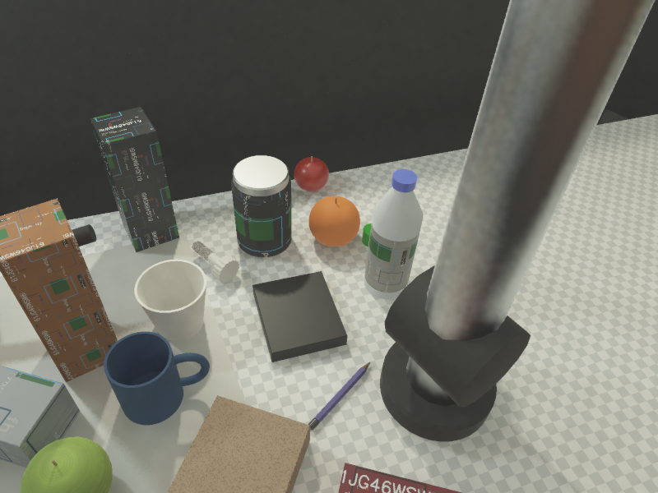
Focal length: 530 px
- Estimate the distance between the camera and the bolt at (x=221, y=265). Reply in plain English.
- 751 mm from the camera.
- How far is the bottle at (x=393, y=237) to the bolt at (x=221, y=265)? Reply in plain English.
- Just about 247 mm.
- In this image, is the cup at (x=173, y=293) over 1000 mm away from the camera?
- no
